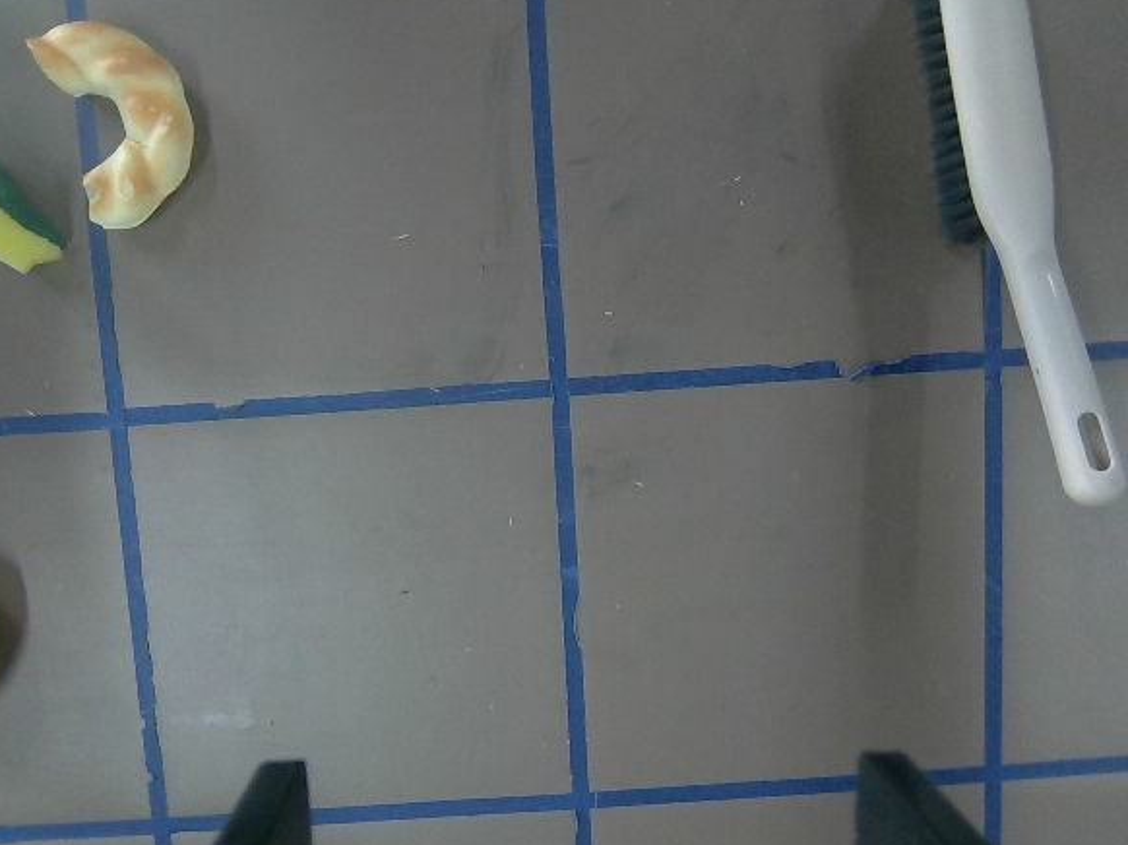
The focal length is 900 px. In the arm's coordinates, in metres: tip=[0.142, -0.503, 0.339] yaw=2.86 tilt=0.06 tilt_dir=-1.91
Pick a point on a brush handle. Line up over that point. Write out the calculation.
Brush handle: pixel (1092, 469)
Where the gripper would land: (537, 530)
Error right in the image ≈ 0.253 m
Error up in the image ≈ 0.033 m
Image right, in the arm's axes = (cos(yaw), sin(yaw)) = (cos(2.86), sin(2.86)) = (-0.961, 0.278)
Image up, in the arm's axes = (-sin(yaw), cos(yaw)) = (-0.278, -0.961)
Move = error right × image right + error up × image up = 0.253 × (-0.961, 0.278) + 0.033 × (-0.278, -0.961) = (-0.252, 0.039) m
Target = tip + move = (0.142, -0.503) + (-0.252, 0.039) = (-0.110, -0.464) m
Length of the move = √((-0.252)² + 0.039²) = 0.255 m
Lined up before the move (within 0.02 m)? 0.255 ≥ 0.02, so no
